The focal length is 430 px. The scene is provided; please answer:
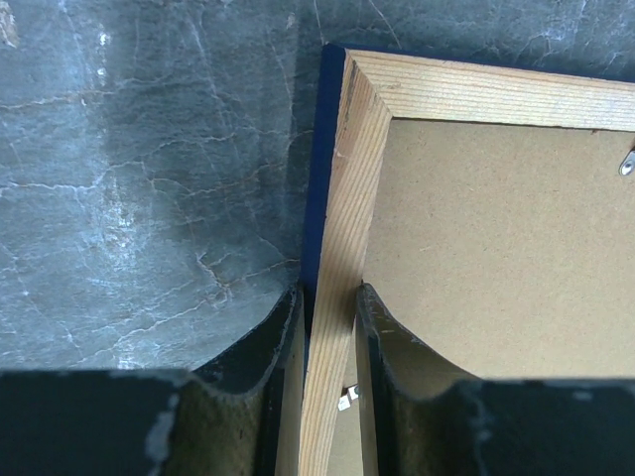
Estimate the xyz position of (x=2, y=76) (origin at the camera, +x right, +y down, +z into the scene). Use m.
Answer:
(-0.072, -0.037, 0.102)

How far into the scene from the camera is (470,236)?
15.5 cm

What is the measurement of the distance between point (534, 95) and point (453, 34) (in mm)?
30

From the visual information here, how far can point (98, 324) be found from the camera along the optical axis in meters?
0.140

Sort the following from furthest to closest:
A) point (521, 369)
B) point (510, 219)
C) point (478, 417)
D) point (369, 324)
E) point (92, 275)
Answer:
point (521, 369)
point (510, 219)
point (92, 275)
point (369, 324)
point (478, 417)

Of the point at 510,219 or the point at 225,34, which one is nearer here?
the point at 225,34

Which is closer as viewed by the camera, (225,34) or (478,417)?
(478,417)

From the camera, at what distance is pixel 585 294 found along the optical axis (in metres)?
0.192

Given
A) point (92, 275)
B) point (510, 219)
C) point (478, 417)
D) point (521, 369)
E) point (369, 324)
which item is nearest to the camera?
point (478, 417)

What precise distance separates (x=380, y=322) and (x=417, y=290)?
62 millimetres

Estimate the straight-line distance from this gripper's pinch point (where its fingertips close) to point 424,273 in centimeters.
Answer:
3.6

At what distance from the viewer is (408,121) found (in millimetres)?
126

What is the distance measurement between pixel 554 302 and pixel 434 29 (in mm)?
133

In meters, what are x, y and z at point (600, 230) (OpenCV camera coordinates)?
(0.119, -0.003, 0.174)

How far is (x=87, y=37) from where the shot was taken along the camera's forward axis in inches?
4.02

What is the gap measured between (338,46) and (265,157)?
0.124ft

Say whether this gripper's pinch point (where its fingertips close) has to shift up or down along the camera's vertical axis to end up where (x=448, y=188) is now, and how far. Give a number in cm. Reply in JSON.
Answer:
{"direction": "up", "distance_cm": 3.5}

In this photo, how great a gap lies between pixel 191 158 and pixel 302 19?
1.88 inches

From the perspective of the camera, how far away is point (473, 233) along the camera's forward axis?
155mm

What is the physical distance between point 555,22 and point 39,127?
5.98 inches

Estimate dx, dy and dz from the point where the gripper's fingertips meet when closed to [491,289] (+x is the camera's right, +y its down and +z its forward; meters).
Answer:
(0.066, 0.002, 0.023)

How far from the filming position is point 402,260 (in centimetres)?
15.2

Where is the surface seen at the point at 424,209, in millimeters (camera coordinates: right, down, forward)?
(36, -10, 144)

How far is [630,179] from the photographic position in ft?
0.540

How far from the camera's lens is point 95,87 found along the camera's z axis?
0.108m

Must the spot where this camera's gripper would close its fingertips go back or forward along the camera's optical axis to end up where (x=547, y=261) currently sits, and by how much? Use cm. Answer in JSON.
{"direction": "forward", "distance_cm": 2.4}

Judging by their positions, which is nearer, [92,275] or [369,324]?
[369,324]
